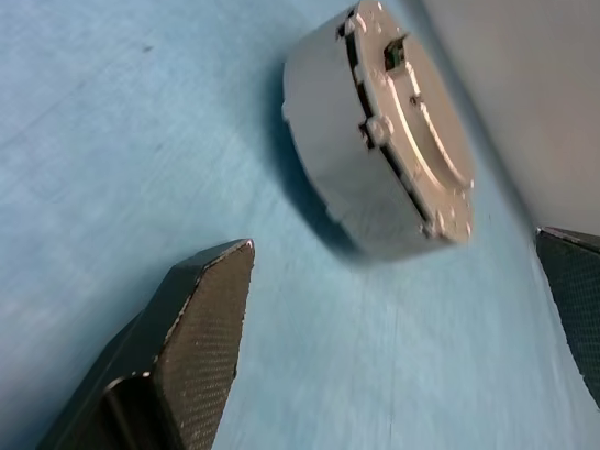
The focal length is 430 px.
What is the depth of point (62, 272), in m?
0.084
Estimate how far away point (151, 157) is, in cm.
10.9
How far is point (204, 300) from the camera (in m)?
0.074
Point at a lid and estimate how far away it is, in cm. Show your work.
Pixel: (431, 142)
Endpoints: (327, 21), (431, 250)
Span in pixels = sqrt((431 - 327)^2 + (250 - 21)^2) = 252 px
Actual span ≈ 8.6 cm
Distance = focal length * actual span / span in pixels = 430 * 8.6 / 252 = 14.7 cm
